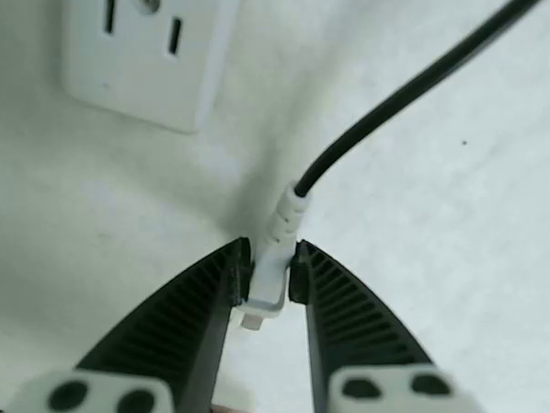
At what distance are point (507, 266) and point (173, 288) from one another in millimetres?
102

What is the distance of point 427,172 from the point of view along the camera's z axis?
112mm

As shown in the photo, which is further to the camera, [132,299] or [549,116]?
[132,299]

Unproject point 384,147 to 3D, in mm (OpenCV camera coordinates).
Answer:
(29, -15, 108)

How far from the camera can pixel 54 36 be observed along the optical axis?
0.314ft

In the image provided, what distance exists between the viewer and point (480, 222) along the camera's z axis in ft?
0.397

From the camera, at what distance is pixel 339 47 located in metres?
0.094

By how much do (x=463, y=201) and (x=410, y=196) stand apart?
1.5 cm

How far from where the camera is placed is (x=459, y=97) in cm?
9.9

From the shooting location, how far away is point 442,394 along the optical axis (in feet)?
0.235

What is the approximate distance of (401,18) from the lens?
0.090 meters

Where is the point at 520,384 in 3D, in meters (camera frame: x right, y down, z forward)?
(0.100, 0.072, 0.168)

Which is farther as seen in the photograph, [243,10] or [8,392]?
[8,392]

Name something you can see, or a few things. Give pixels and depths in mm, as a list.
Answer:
- white socket [146,46]: 76 mm
- white plug [272,276]: 124 mm
- counter [454,258]: 130 mm

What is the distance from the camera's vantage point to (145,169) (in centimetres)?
11.6

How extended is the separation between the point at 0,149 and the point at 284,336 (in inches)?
4.34

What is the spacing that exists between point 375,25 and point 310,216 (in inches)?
2.15

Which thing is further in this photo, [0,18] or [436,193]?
[436,193]
